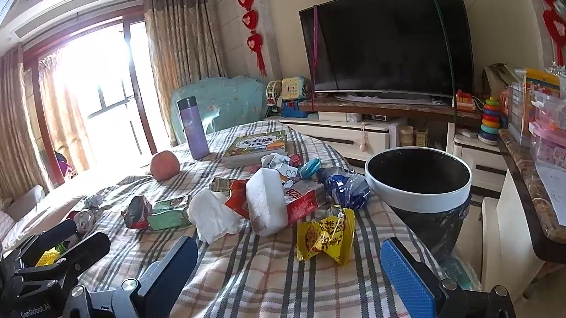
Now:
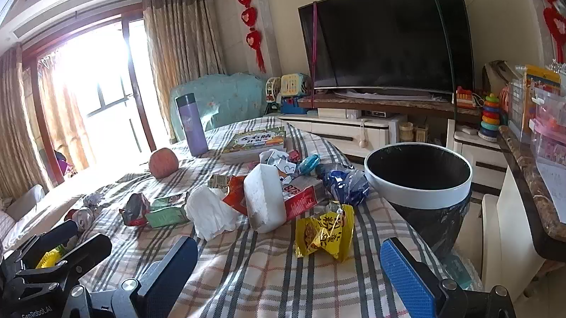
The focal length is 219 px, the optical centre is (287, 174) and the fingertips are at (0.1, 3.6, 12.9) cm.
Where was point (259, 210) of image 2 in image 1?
[261, 214]
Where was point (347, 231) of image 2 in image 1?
[348, 235]
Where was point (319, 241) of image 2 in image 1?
[321, 245]
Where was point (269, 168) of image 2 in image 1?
[271, 172]
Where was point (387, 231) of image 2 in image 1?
[387, 235]
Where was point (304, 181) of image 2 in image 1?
[305, 185]
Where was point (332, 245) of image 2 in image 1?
[333, 249]
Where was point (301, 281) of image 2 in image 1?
[303, 284]
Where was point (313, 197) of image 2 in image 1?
[314, 201]
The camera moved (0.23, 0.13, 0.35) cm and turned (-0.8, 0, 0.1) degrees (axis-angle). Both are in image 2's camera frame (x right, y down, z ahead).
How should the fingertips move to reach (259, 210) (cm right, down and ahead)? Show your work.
In image 1: (261, 214)
Lens distortion: small
Corrected for the turn = (261, 214) rotated by (0.8, 0, -0.1) degrees = (261, 211)
Disparity in x = 261 − 259 = 2 px, too small to triangulate
Depth by eye ≈ 27.3 cm
Right of the camera = (x − centre x) × depth ÷ focal length = (259 − 287) × 27.3 ÷ 219 = -3.5 cm
Down from the camera = (y − centre y) × depth ÷ focal length = (210 − 174) × 27.3 ÷ 219 = 4.5 cm
From the fingertips = (right, down, depth) − fingertips = (-3.5, 4.5, 27.3) − (0.1, 3.6, 12.9) = (-3.6, 0.9, 14.4) cm
Would closing now pinch that exact spot? no
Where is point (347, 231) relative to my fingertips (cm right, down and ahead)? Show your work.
In image 1: (348, 235)
Lens distortion: small
Corrected for the turn = (348, 235) rotated by (0.8, 0, -0.1) degrees = (348, 232)
Disparity in x = 348 − 347 = 1 px, too small to triangulate
Depth by eye ≈ 22.2 cm
Right of the camera ≈ 6.4 cm
Down from the camera ≈ 6.1 cm
From the fingertips = (right, down, depth) − fingertips = (6.4, 6.1, 22.2) − (0.1, 3.6, 12.9) = (6.3, 2.5, 9.3) cm
Would closing now pinch that exact spot? no
